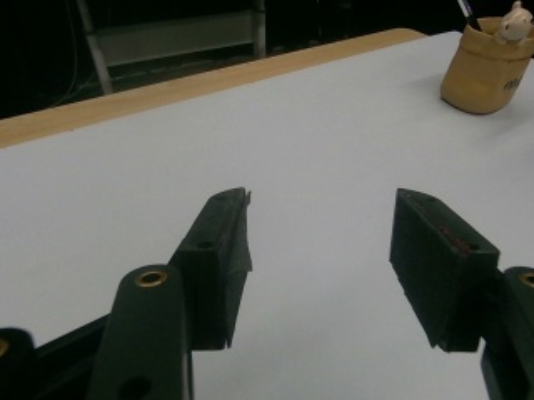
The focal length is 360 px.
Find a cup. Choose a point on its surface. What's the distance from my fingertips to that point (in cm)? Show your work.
Where the fingertips would meet: at (316, 224), depth ≈ 11.4 cm
Cup: at (489, 70), depth ≈ 36.1 cm
Forward = object depth − fingertip depth = 36.1 − 11.4 = 24.7 cm
Right of the fingertips ≈ 19.5 cm
Down from the fingertips ≈ -13.8 cm
Total distance = √(forward² + right² + down²) = √(24.7² + 19.5² + (-13.8)²) = 34.4 cm
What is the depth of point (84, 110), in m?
0.412
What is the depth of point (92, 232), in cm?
25.0
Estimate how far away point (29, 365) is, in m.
0.056
